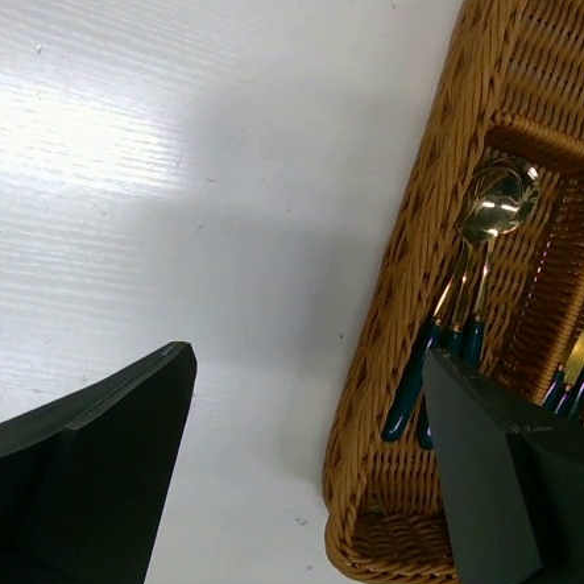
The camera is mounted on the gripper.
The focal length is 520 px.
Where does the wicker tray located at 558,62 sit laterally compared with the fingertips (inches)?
right: 5.6 in
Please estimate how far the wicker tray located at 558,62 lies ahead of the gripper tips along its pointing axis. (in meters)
about 0.222 m
